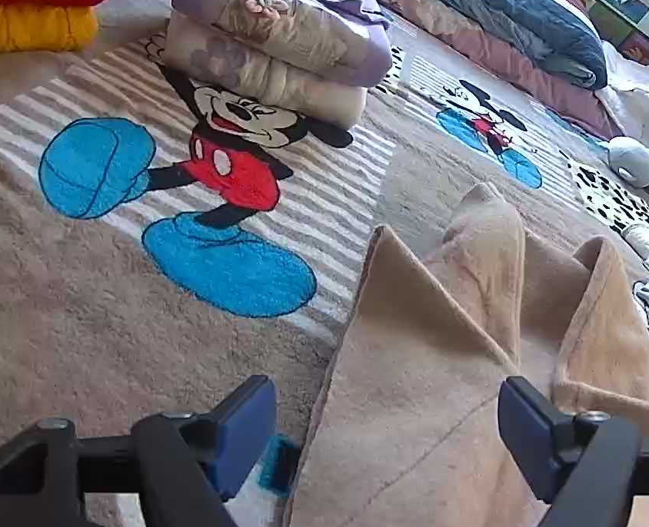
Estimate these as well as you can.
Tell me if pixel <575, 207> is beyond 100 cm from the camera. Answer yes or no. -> no
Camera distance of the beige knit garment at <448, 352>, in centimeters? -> around 34.8 cm
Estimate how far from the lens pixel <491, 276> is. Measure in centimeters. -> around 41.2 cm
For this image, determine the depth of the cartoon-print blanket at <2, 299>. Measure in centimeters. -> around 25.7 cm
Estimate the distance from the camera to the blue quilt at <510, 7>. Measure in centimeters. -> around 122.5 cm
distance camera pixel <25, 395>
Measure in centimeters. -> around 22.8 cm
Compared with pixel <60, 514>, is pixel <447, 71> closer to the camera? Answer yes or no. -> no
